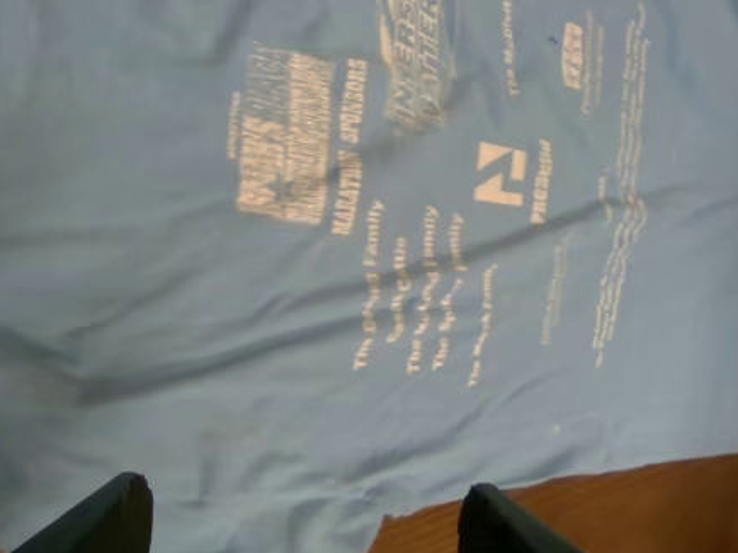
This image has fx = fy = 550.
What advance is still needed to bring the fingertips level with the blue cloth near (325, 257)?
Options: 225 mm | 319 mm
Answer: 225 mm
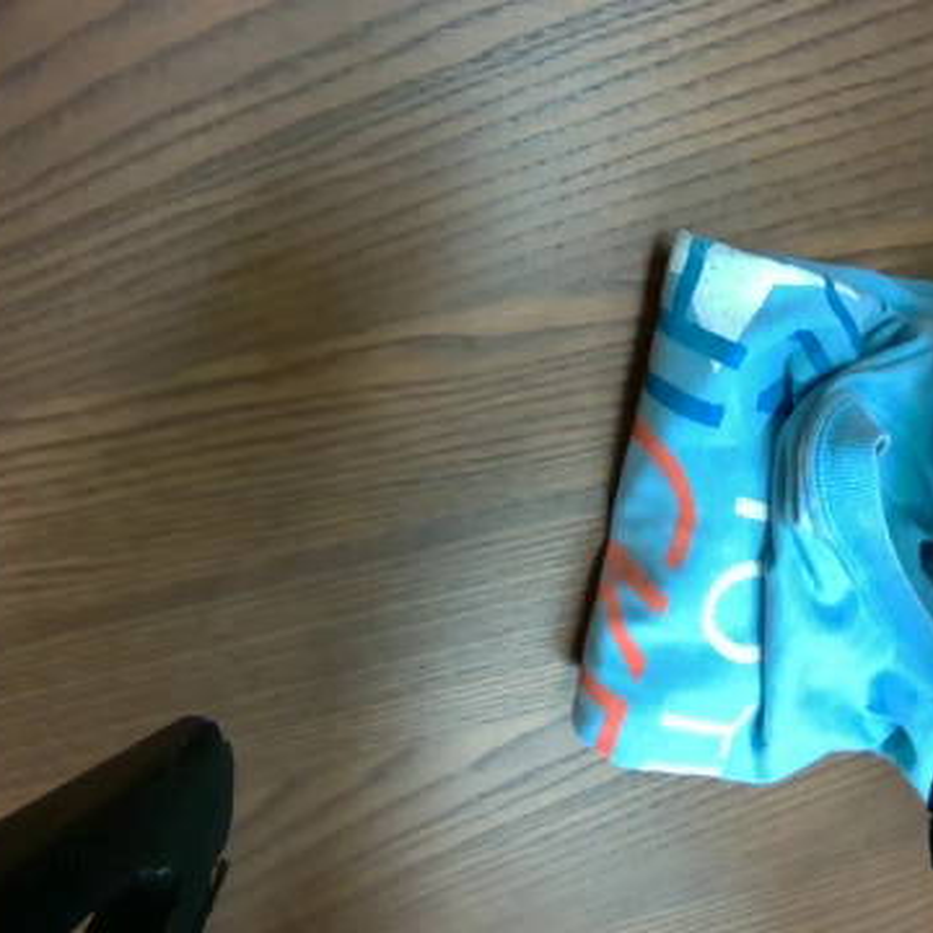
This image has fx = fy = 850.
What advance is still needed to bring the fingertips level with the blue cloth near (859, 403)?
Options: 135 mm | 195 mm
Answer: 195 mm
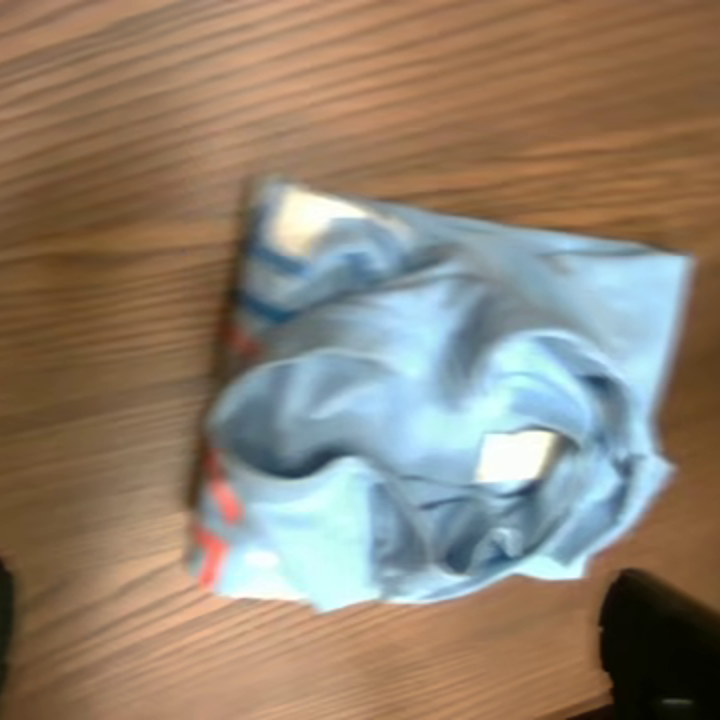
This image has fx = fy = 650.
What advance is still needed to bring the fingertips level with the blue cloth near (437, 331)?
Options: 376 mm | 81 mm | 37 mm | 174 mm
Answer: 174 mm
